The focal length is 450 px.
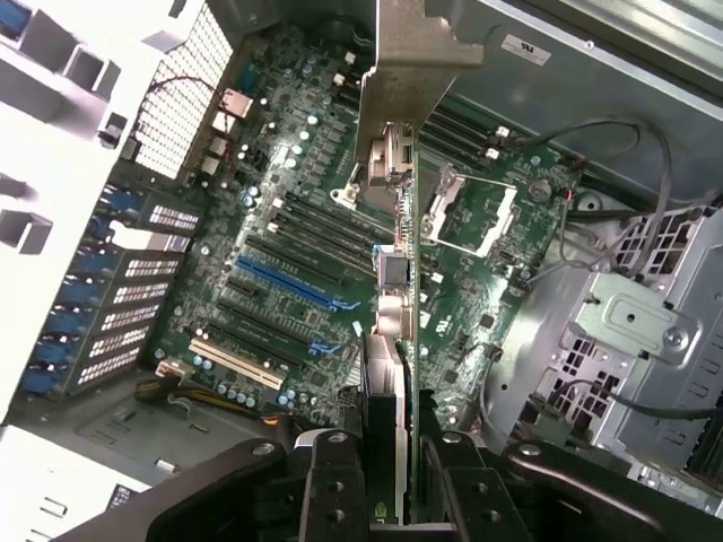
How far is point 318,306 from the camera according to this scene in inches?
15.43

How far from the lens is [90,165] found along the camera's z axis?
23.9cm

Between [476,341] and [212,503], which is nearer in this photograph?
[212,503]

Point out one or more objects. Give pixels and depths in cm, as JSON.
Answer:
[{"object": "CPU socket", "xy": [470, 209], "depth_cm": 39.3}, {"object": "motherboard", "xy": [487, 282], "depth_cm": 39.4}]

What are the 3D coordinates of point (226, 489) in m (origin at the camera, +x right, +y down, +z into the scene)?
(-0.027, 0.042, 0.087)

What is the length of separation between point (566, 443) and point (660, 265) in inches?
6.09

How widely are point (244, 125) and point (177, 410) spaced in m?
0.240

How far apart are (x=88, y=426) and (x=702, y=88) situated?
0.419 m

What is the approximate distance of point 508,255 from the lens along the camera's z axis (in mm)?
381

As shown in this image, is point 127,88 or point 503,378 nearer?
point 127,88

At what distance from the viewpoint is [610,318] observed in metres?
0.316

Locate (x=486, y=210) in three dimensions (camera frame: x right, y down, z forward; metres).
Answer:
(0.111, -0.058, 0.393)

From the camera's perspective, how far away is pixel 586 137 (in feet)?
1.147

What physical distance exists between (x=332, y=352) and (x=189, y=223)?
6.41 inches

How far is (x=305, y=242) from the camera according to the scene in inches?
15.31

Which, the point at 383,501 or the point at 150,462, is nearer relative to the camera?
the point at 383,501

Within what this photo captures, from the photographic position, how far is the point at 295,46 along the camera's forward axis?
1.264 feet

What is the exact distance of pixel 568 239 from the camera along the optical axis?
16.12 inches
